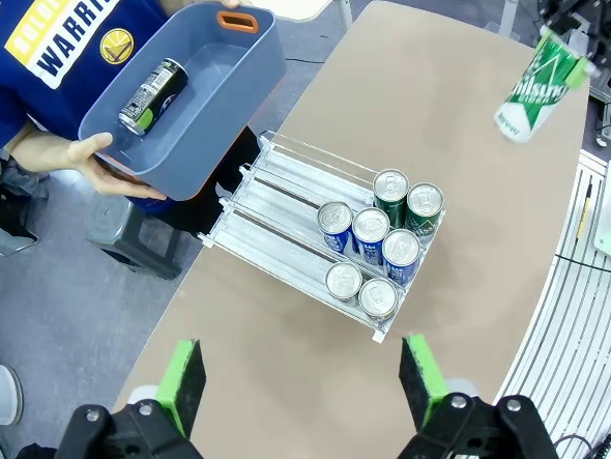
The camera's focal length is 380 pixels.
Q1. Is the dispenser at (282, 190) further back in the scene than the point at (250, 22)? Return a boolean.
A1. true

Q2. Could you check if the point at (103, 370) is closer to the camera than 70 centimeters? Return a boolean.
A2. false

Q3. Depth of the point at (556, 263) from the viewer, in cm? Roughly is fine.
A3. 67 centimeters or so.

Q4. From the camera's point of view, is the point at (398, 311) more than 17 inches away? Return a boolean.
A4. true

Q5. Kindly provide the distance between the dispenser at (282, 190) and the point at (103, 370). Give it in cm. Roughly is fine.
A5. Looks like 155 centimeters.

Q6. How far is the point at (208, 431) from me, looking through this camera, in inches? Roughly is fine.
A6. Looks like 23 inches.

